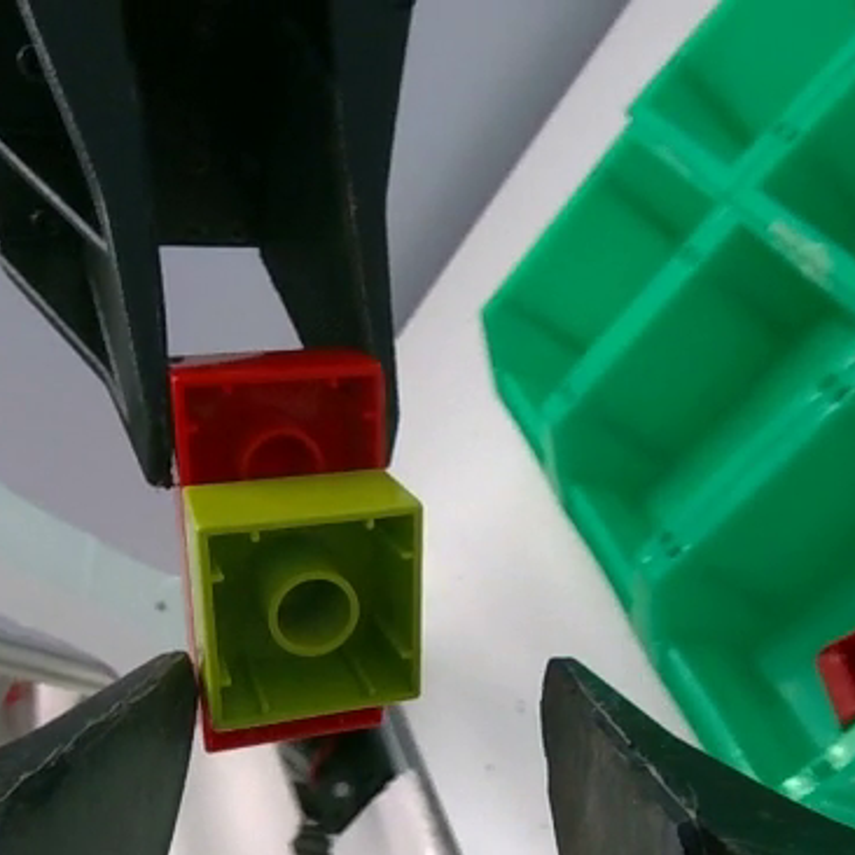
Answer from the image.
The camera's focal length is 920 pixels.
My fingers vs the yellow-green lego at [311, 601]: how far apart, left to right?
8 millimetres left
